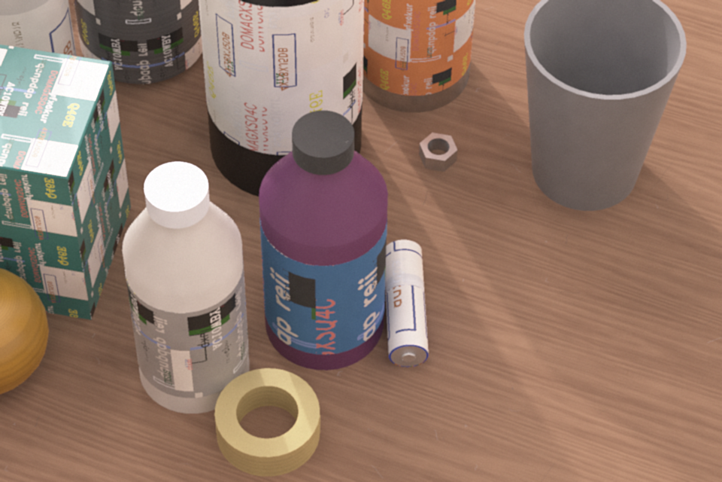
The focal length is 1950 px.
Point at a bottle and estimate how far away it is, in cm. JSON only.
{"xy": [186, 291], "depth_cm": 93.6}
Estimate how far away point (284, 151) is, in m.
1.07
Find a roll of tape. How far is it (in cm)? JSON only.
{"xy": [267, 449], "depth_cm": 98.5}
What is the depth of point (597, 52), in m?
1.10
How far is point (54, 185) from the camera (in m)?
0.97
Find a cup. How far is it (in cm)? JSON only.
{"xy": [602, 59], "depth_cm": 109.9}
